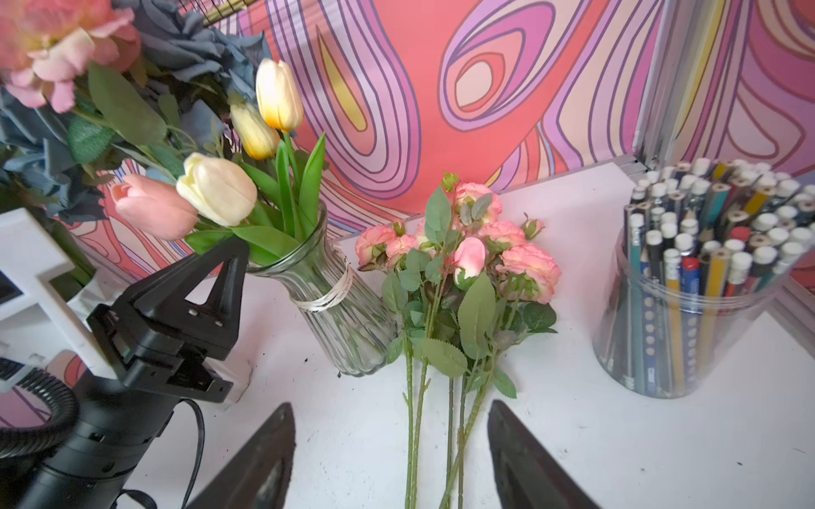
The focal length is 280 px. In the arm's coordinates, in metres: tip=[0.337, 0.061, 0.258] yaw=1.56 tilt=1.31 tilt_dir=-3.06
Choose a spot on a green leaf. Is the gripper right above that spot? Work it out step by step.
Green leaf: pixel (131, 117)
Going straight down, the gripper lands: below the picture
Offset right in the picture: about -0.147 m
Offset up in the picture: about 0.150 m
Picture right, in the arm's axes = (cos(yaw), sin(yaw)) = (cos(1.56), sin(1.56)) = (0.011, 1.000)
Picture up, in the arm's axes = (-sin(yaw), cos(yaw)) = (-1.000, 0.011)
Move = offset right * picture right + offset up * picture up = -0.147 * (0.011, 1.000) + 0.150 * (-1.000, 0.011) = (-0.152, -0.145) m
Target = tip + move = (0.337, 0.061) + (-0.152, -0.145) = (0.185, -0.084) m
Length of the move = sqrt((-0.152)^2 + (-0.145)^2) = 0.210 m
Lined up (within 0.02 m)? 0.210 >= 0.02, so no
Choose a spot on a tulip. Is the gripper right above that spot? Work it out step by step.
Tulip: pixel (216, 186)
Going straight down, the gripper lands: below the picture
Offset right in the picture: about -0.103 m
Offset up in the picture: about 0.122 m
Picture right, in the arm's axes = (cos(yaw), sin(yaw)) = (cos(1.56), sin(1.56)) = (0.011, 1.000)
Picture up, in the arm's axes = (-sin(yaw), cos(yaw)) = (-1.000, 0.011)
Move = offset right * picture right + offset up * picture up = -0.103 * (0.011, 1.000) + 0.122 * (-1.000, 0.011) = (-0.123, -0.102) m
Target = tip + move = (0.337, 0.061) + (-0.123, -0.102) = (0.214, -0.041) m
Length of the move = sqrt((-0.123)^2 + (-0.102)^2) = 0.160 m
Lined up (within 0.02 m)? 0.160 >= 0.02, so no
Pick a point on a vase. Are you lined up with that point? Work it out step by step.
Vase: pixel (352, 327)
Going straight down, the gripper lands: below the picture
Offset right in the picture: about -0.109 m
Offset up in the picture: about 0.159 m
Picture right, in the arm's axes = (cos(yaw), sin(yaw)) = (cos(1.56), sin(1.56)) = (0.011, 1.000)
Picture up, in the arm's axes = (-sin(yaw), cos(yaw)) = (-1.000, 0.011)
Move = offset right * picture right + offset up * picture up = -0.109 * (0.011, 1.000) + 0.159 * (-1.000, 0.011) = (-0.160, -0.107) m
Target = tip + move = (0.337, 0.061) + (-0.160, -0.107) = (0.177, -0.046) m
Length of the move = sqrt((-0.160)^2 + (-0.107)^2) = 0.192 m
Lined up (within 0.02 m)? 0.192 >= 0.02, so no
